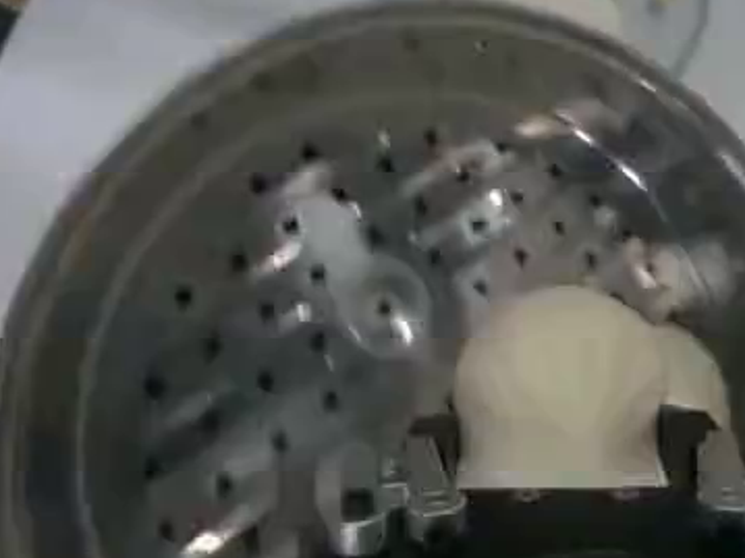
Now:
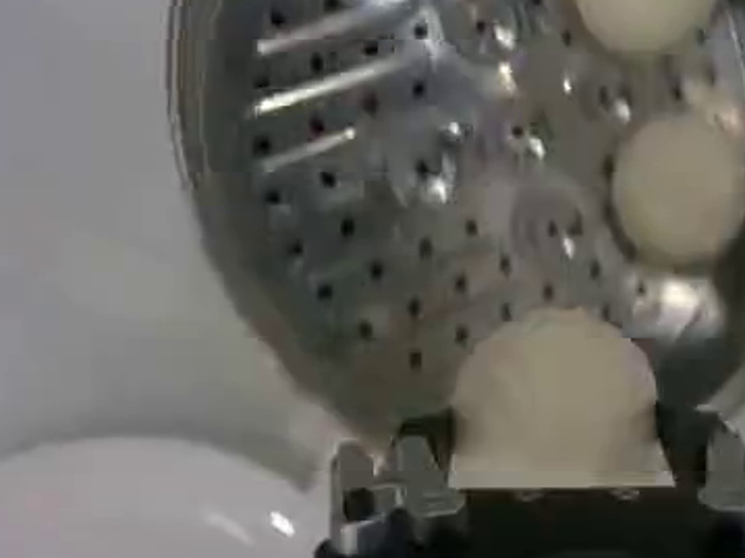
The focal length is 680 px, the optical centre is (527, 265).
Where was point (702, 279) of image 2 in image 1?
hidden
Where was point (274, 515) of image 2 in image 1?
out of view
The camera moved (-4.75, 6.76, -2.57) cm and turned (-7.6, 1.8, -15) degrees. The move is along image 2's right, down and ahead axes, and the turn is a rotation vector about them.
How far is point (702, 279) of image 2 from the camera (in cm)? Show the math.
In image 1: hidden, so can't triangulate
Estimated depth ≈ 33.8 cm
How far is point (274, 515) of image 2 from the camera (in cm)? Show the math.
In image 1: out of view, so can't triangulate
Estimated depth ≈ 42.0 cm
